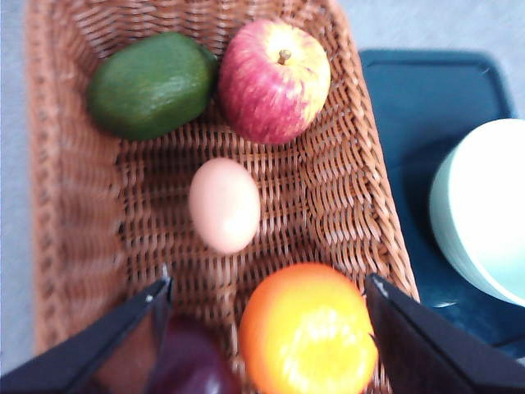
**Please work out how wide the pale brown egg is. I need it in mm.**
approximately 44 mm

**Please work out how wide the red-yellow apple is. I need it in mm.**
approximately 68 mm

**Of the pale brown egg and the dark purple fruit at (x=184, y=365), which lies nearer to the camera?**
the dark purple fruit

